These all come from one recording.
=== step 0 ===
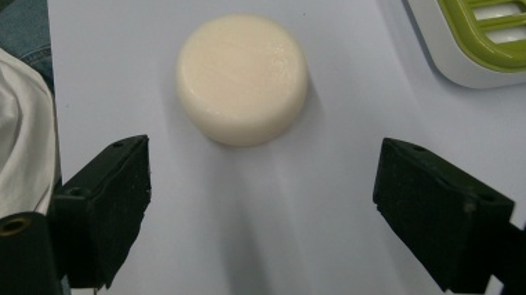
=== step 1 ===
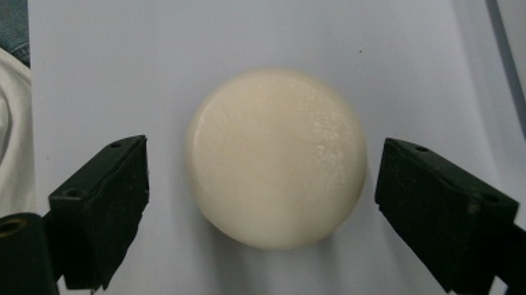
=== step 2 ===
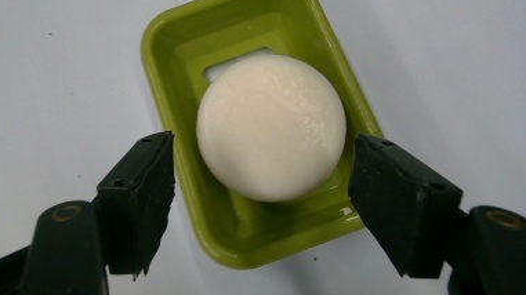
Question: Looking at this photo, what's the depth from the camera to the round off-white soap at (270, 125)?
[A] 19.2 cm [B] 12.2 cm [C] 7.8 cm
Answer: [B]

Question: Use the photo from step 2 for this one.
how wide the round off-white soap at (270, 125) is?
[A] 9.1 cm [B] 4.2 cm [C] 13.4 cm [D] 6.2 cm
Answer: [D]

